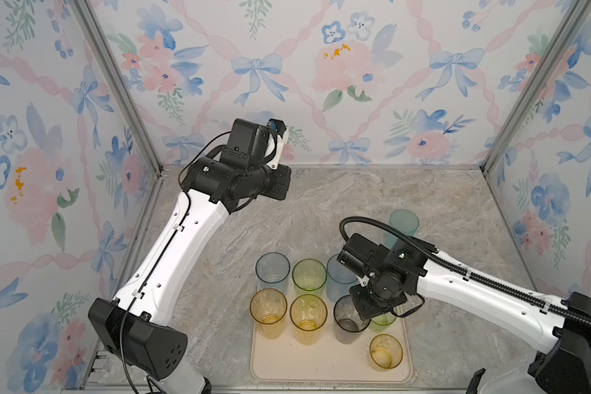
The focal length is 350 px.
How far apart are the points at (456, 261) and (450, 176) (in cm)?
80.0
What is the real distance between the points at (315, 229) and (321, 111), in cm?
38.4
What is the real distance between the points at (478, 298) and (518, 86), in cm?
85.5
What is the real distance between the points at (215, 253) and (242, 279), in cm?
12.6
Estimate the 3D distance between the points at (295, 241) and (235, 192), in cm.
56.3
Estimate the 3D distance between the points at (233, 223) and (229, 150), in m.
0.564
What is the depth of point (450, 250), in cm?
103.2
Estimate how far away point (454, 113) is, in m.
1.127
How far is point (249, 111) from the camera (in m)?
1.116
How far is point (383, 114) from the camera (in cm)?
112.9
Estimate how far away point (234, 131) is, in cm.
55.3
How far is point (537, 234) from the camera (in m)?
1.031
